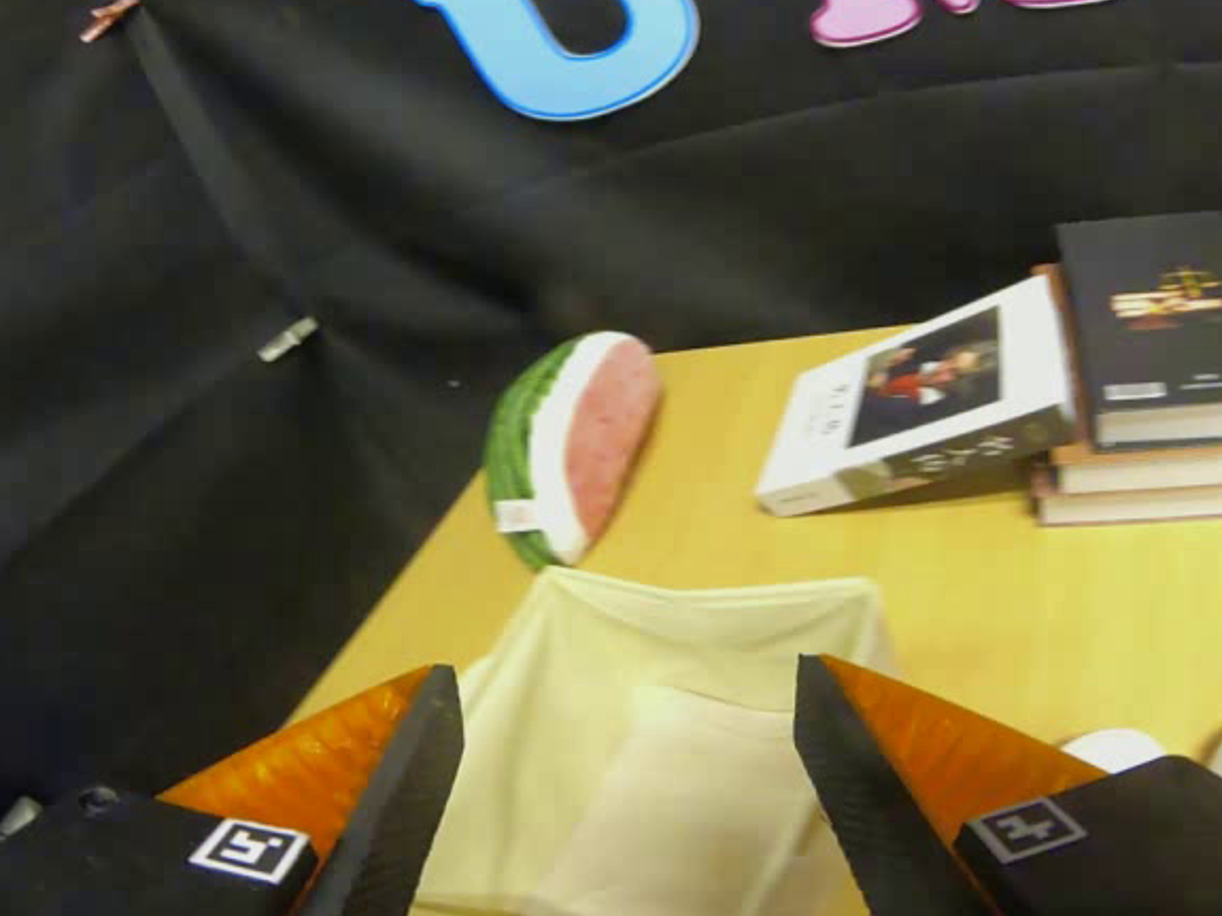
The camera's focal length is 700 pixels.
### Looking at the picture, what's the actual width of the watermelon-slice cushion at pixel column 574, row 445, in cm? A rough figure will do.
14 centimeters

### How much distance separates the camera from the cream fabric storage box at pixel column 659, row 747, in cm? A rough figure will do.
40 centimeters

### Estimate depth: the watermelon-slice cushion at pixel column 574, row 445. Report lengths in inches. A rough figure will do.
24 inches

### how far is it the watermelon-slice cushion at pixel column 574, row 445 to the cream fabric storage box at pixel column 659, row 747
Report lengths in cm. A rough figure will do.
31 centimeters

